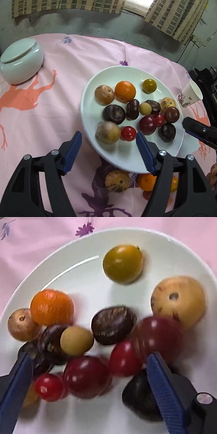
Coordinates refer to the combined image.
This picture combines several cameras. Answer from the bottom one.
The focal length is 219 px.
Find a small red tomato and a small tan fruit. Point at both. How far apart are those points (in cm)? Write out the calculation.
Small red tomato: at (49, 386), depth ~ 18.5 cm
Small tan fruit: at (77, 340), depth ~ 18.8 cm
Gap across the image ~ 5.0 cm
Depth gap = 18.8 - 18.5 = 0.3 cm
Total distance = sqrt(gap across the image**2 + depth gap**2) = sqrt(5.0**2 + 0.3**2) = 5.0 cm
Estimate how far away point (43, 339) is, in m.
0.196
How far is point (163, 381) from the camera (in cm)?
9.0
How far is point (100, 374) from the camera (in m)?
0.170
